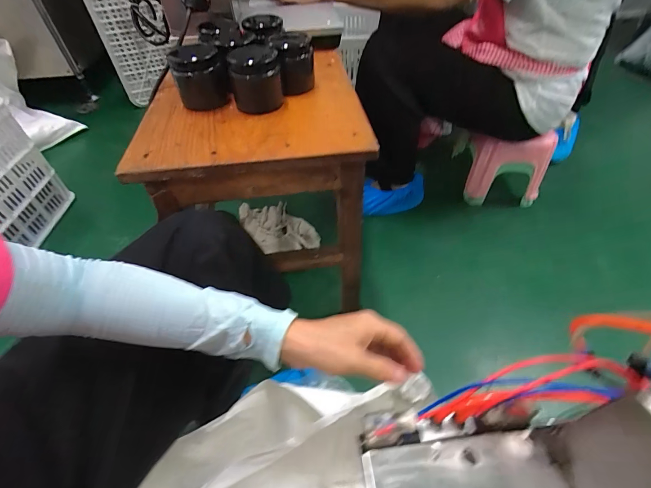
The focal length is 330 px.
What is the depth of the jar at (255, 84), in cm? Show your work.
Endpoints: (255, 44), (255, 114)
Real size ≈ 9.5 cm
Apparent size = 114 - 44 = 70 px
Depth = focal length · real size / apparent size = 330 · 9.5 / 70 = 44.8 cm
